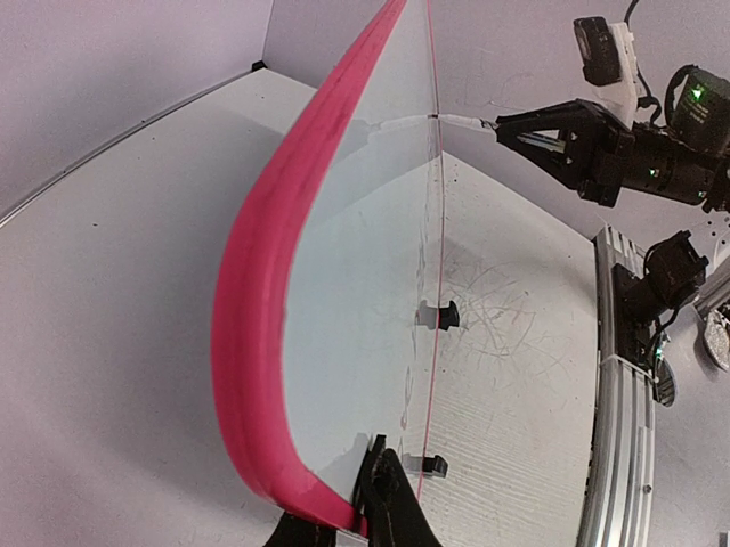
Input: Check which of the spot at x=573, y=333 and the spot at x=601, y=97 is farther from the camera.
Output: The spot at x=573, y=333 is farther.
Input: Which is at a greater distance from the camera, the spot at x=105, y=59 or the spot at x=354, y=498?
Output: I'd go with the spot at x=105, y=59.
Input: Can you tell how far the spot at x=464, y=324 is from the camera (millimeters)? No need to be exact.
Output: Depth: 416 millimeters.
Input: For this image, determine the depth of the spot at x=510, y=101. Use millimeters. No need to be exact.
Output: It's roughly 569 millimeters from the lens.
